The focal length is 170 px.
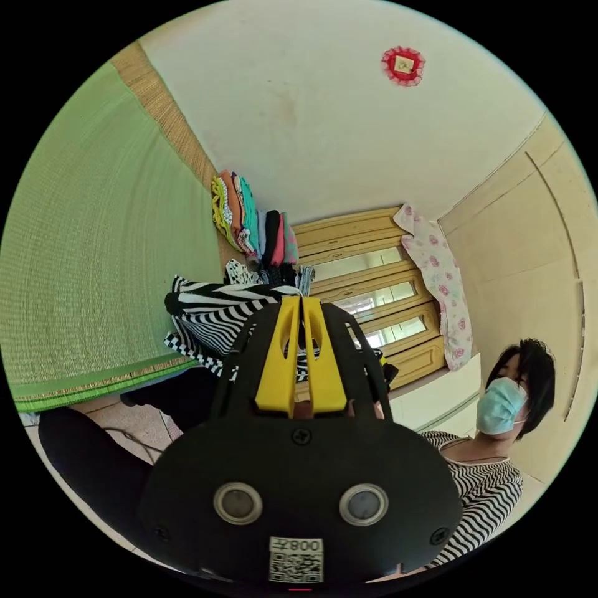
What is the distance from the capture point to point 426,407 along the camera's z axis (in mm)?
1252

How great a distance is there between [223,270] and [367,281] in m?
1.156

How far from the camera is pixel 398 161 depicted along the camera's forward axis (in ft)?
2.878

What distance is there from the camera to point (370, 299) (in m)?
1.430

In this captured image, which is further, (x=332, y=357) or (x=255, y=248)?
(x=255, y=248)

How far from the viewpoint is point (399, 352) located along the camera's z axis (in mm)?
1379

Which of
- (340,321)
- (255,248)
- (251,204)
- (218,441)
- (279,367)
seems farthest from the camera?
(255,248)

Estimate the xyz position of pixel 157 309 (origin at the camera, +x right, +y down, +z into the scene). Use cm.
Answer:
(-28.6, 0.9, 27.4)

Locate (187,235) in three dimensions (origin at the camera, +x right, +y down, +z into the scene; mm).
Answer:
(-336, -199, 422)

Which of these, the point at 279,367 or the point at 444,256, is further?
the point at 444,256

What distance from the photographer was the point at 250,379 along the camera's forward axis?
0.070 m

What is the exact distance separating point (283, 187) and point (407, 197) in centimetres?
126.4

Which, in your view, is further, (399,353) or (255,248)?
(399,353)

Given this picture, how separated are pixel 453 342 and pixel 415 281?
0.705m

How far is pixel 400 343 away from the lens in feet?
4.556

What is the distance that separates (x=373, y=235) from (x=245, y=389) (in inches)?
65.43

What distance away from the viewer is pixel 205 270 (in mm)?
506

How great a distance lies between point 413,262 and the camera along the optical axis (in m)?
1.425

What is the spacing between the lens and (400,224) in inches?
55.67

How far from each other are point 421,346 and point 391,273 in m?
0.716

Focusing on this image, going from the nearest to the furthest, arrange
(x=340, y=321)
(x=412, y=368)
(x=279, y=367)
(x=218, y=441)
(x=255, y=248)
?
(x=218, y=441)
(x=279, y=367)
(x=340, y=321)
(x=255, y=248)
(x=412, y=368)

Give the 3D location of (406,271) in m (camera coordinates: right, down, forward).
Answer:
(0.947, -0.299, 1.432)

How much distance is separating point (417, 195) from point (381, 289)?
1.074 meters
